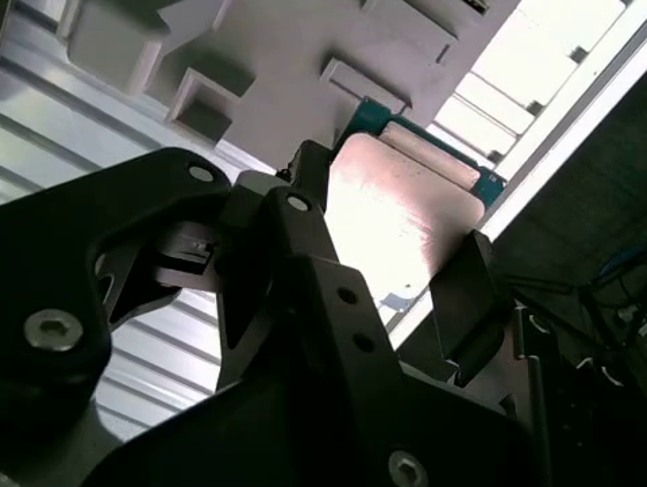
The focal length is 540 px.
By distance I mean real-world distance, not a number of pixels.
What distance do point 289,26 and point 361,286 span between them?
0.868ft

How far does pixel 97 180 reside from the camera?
96 mm

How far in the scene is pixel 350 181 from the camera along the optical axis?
142 mm

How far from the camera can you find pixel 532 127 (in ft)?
1.121

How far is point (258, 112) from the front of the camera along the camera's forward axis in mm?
348

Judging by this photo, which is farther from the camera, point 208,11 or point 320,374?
point 208,11

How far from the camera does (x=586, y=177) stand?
48.25 inches

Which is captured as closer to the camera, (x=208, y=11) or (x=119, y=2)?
(x=119, y=2)

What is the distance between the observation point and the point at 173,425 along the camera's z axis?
0.067 meters

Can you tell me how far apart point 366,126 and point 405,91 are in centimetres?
20.8

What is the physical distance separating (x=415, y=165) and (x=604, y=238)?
1.348 m

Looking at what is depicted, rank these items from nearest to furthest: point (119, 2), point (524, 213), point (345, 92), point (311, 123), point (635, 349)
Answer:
point (119, 2), point (345, 92), point (311, 123), point (635, 349), point (524, 213)

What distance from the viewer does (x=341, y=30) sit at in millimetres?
317

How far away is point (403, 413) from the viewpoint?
7.1 cm

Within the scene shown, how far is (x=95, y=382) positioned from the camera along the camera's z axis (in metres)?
0.068

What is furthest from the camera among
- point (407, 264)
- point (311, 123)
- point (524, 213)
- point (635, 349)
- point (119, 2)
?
point (524, 213)

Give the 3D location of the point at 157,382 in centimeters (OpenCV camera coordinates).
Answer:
(-15.0, 12.6, 49.3)

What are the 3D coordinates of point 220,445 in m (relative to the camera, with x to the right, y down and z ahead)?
(-0.012, 0.025, 0.066)

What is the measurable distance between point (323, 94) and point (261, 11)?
60mm

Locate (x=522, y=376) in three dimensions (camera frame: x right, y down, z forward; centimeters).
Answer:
(3.7, 2.5, 9.8)

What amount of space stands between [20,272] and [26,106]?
0.348 meters

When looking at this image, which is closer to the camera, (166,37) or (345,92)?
(166,37)

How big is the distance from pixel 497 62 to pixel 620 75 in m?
0.077
